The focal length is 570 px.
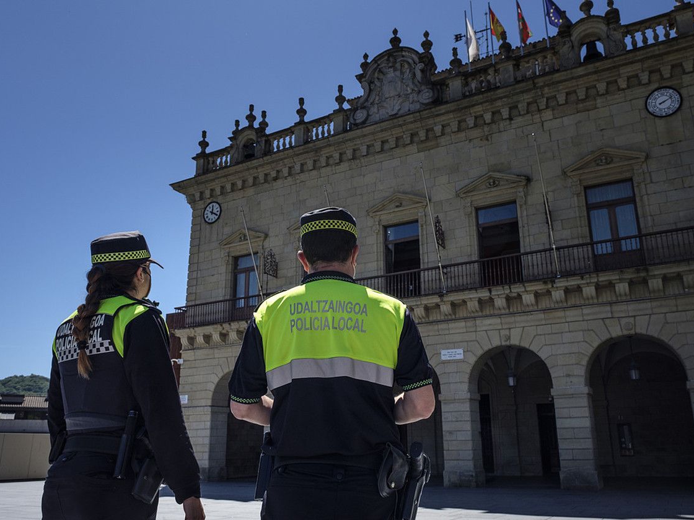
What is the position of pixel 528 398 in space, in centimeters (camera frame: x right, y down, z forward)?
(631, 480, 1974)

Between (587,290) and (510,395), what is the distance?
20.5ft

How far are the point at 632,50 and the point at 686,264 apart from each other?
629 cm

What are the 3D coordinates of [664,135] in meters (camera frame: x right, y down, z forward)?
(8.79, -3.44, 15.66)

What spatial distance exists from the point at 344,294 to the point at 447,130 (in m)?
17.2

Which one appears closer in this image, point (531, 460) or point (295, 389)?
point (295, 389)

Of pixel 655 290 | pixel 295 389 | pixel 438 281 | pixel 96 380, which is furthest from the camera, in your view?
pixel 438 281

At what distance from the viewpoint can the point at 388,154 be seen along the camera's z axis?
19.9 metres

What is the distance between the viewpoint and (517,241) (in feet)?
57.0

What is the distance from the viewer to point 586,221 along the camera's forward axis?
16163 millimetres

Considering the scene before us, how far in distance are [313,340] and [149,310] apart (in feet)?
3.51

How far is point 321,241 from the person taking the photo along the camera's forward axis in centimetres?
273

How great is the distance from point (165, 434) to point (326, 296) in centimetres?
104

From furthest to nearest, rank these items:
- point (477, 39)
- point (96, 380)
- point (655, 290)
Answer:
1. point (477, 39)
2. point (655, 290)
3. point (96, 380)

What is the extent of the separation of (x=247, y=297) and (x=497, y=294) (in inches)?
363

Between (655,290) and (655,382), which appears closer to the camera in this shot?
(655,290)

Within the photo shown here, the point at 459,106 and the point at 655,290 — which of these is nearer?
the point at 655,290

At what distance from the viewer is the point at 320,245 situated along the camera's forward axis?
2.73 metres

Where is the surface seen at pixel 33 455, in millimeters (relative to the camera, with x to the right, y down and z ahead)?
(-10893, 6824, 20231)

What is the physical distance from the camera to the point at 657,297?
570 inches

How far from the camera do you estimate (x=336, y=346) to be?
2.40 m

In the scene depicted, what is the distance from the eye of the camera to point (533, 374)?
19.8 metres

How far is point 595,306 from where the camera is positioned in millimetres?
15113
